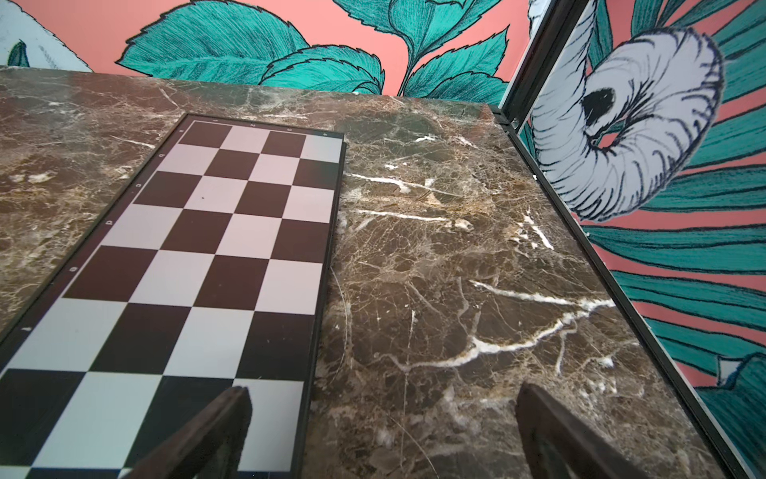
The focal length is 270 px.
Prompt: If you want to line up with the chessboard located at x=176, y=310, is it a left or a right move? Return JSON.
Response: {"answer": "left"}

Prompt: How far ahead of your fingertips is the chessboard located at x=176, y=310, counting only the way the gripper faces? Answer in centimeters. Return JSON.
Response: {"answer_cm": 4.7}

